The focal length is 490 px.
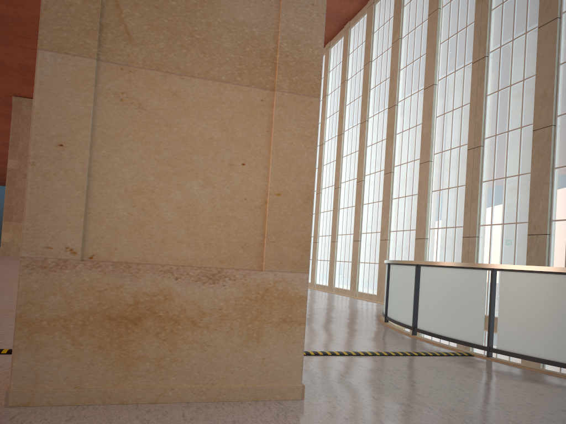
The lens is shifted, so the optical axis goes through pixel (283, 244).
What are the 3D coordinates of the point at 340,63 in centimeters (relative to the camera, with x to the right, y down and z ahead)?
(387, -1224, 3307)

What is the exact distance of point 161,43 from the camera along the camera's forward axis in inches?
206

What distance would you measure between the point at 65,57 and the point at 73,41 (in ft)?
0.63

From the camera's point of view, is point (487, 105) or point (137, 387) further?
point (487, 105)

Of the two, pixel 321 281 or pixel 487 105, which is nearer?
pixel 487 105

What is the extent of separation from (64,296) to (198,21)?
128 inches

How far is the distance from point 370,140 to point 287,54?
2328 cm

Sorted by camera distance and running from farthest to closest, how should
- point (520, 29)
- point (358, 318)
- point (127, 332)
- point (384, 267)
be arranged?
point (384, 267), point (520, 29), point (358, 318), point (127, 332)

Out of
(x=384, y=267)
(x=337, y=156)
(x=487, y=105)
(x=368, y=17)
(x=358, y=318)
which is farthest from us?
(x=337, y=156)

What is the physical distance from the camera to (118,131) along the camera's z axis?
5099 mm

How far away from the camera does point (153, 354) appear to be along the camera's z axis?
5157mm

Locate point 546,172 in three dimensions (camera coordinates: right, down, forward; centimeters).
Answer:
(846, -230, 1572)

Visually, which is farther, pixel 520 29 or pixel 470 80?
pixel 470 80

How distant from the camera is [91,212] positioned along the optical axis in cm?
501

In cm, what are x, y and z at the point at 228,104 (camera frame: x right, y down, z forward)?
(-61, -156, 545)

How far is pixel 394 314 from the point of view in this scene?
12.8 m

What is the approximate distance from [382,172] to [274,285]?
71.9 ft

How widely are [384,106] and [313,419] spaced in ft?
79.4

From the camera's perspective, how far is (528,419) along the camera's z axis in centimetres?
542

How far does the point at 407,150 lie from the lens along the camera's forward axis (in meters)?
24.2

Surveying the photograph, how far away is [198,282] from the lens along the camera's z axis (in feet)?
17.4

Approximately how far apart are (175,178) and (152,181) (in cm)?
25

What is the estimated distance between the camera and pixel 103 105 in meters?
5.06
